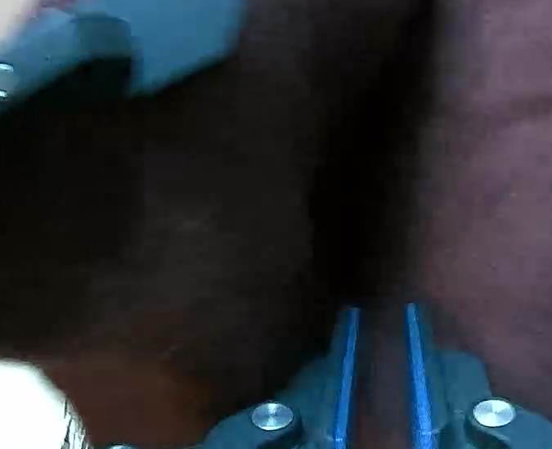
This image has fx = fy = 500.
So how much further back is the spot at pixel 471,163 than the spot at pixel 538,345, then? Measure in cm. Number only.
3.5
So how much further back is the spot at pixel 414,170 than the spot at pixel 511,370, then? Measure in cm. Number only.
5.3
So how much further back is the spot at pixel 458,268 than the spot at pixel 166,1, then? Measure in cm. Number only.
5.9
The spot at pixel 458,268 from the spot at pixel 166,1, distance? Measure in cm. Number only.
10.2
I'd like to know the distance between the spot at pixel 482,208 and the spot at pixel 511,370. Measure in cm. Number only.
4.6
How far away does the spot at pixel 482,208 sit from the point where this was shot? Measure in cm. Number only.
12.9
